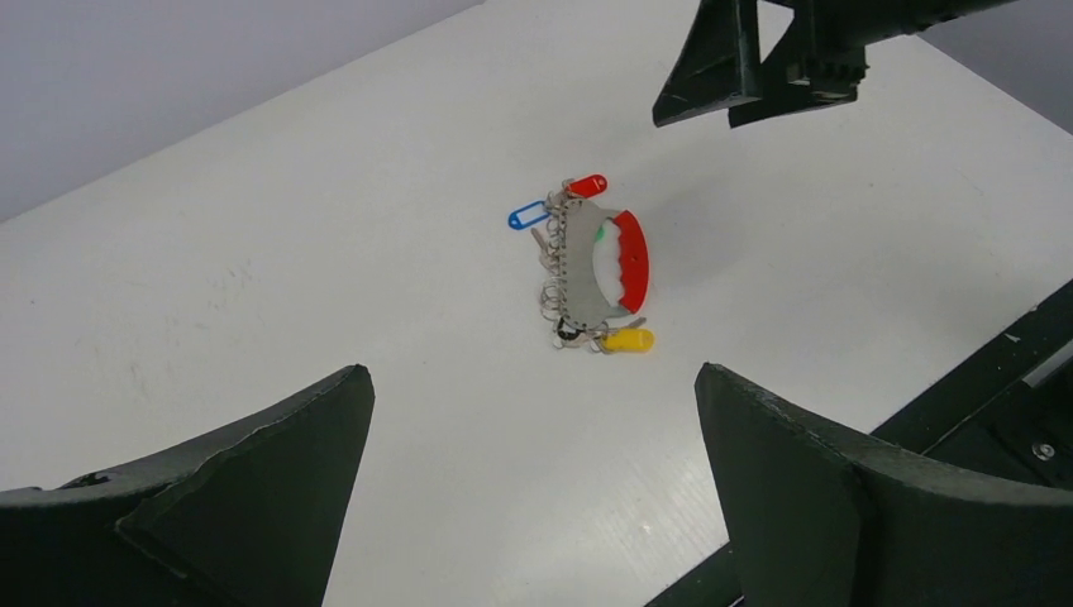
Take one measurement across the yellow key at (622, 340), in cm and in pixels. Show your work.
Physical size ~ 4.6 cm
Endpoints: (602, 340), (653, 340)
Size in the image = 653 - 602 = 51 px
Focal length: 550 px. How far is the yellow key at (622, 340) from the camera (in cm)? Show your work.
Distance = focal length * physical size / size in the image = 550 * 4.6 / 51 = 49.6 cm
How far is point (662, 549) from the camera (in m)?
0.42
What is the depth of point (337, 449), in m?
0.12
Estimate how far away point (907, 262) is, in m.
0.52
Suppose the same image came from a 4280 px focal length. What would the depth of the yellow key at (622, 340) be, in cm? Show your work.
Distance = focal length * physical size / size in the image = 4280 * 4.6 / 51 = 386.0 cm
